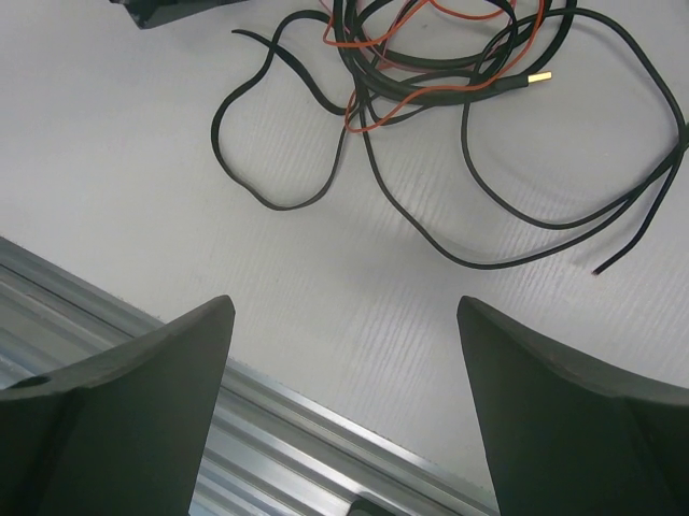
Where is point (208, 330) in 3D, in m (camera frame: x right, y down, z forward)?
(-0.042, 0.022, 0.124)

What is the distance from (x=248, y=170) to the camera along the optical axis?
30.1 cm

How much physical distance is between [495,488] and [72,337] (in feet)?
1.197

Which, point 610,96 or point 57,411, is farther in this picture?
point 610,96

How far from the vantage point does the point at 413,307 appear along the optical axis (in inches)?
10.99

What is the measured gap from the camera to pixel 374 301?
0.286 metres

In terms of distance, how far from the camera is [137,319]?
0.335 metres

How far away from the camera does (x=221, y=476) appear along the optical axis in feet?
1.065

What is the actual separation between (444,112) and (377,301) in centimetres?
13.0

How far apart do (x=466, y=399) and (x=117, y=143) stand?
32.1 centimetres

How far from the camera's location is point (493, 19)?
25.7 centimetres

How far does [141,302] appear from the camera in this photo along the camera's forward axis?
332 millimetres

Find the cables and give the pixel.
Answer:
(431,65)

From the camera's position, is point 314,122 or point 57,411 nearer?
point 57,411

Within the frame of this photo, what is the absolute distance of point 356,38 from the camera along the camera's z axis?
270mm

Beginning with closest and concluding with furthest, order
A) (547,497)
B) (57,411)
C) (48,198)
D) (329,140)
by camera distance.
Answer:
(57,411) → (547,497) → (329,140) → (48,198)

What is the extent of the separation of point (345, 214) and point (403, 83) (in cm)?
9.0

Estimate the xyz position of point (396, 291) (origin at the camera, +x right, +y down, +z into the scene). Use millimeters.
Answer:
(32, 24, 281)
